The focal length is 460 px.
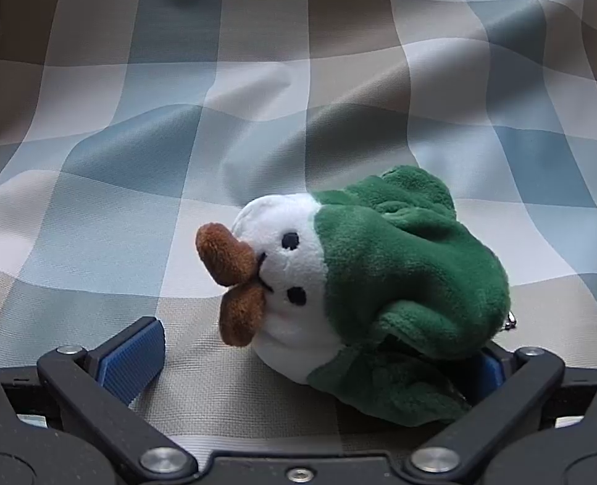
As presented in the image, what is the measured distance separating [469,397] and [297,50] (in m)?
0.255

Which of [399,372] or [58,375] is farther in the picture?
[399,372]

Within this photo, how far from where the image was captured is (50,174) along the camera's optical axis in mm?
199

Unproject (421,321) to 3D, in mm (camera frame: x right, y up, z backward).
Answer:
(29, -19, -107)

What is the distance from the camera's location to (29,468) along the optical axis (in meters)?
0.051

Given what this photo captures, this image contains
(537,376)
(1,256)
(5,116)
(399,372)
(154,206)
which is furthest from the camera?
(5,116)

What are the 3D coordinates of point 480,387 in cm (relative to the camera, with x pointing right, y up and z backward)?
(4.5, -3.6, -10.4)

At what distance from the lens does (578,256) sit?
0.205 metres

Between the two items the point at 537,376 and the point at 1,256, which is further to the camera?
the point at 1,256

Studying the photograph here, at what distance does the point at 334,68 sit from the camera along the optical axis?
0.280 m

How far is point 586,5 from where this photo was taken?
1.029ft

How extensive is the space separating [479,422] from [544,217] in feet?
0.665

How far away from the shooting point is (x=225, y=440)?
0.121 metres

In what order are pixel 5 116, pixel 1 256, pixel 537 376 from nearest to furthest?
pixel 537 376
pixel 1 256
pixel 5 116

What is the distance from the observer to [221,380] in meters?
0.138

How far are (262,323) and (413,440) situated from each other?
5.7 cm

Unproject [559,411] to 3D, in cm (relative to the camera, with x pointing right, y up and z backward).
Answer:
(5.6, -3.7, -8.3)

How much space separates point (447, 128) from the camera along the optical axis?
0.262 meters

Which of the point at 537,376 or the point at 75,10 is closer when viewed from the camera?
the point at 537,376

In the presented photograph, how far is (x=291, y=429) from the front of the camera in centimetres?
12.6

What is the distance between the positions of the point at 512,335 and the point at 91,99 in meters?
0.276

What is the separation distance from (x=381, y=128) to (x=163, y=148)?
0.121 meters
